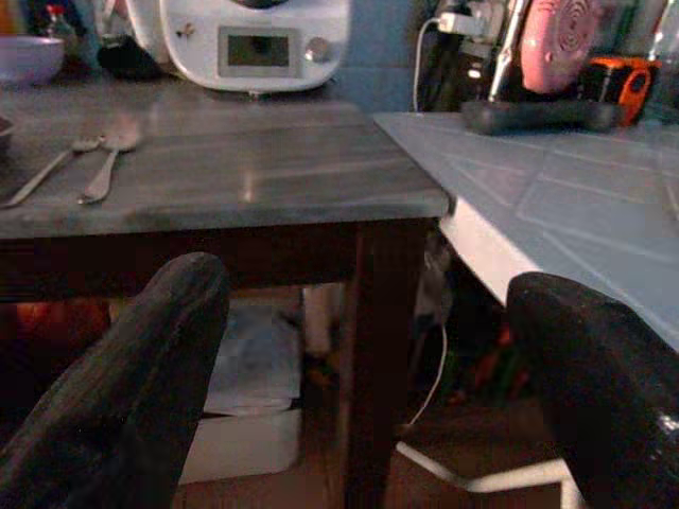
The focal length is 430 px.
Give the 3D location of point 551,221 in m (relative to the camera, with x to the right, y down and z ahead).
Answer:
(0.151, -0.023, 0.312)

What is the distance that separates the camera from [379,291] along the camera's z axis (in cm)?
39.9

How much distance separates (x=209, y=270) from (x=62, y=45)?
830mm

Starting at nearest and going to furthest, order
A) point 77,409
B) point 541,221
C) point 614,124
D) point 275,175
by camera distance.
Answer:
point 77,409 → point 541,221 → point 275,175 → point 614,124

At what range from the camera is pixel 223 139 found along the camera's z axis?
46.1cm

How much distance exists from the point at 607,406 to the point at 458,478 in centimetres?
79.0

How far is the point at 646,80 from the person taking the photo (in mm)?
578

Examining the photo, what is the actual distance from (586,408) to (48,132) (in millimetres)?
553

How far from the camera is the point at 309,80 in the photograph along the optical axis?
0.643 m

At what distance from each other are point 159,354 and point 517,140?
0.522 m

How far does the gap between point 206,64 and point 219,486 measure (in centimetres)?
79.0

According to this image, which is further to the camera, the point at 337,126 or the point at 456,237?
the point at 337,126

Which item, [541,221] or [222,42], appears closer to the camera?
[541,221]

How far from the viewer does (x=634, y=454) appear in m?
0.062

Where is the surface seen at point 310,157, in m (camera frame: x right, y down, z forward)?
(-0.032, -0.094, 0.422)

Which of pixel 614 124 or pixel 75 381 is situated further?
pixel 614 124

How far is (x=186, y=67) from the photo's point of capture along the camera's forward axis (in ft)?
2.054

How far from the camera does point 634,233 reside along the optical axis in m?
0.296

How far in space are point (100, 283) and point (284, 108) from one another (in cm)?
37.2

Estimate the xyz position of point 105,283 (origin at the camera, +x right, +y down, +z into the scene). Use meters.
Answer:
(-0.187, 0.024, 0.337)

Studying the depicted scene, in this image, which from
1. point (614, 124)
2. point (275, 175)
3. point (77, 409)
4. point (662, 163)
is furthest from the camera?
point (614, 124)

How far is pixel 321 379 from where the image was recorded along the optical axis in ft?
3.107

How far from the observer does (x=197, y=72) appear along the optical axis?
627 millimetres
